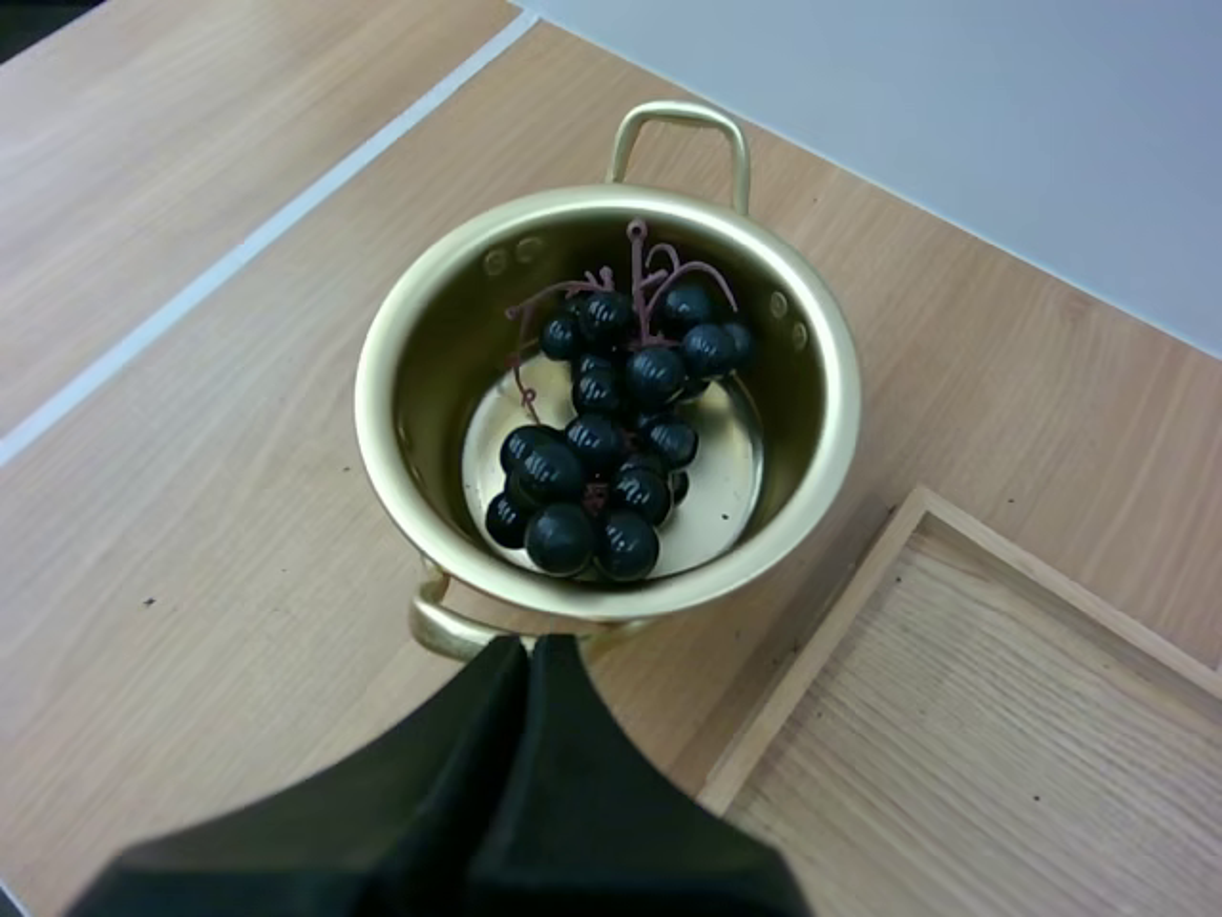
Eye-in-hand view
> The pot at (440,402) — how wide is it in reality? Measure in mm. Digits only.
164
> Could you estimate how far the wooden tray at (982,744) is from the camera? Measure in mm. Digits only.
250
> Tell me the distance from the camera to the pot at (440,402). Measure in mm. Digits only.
289
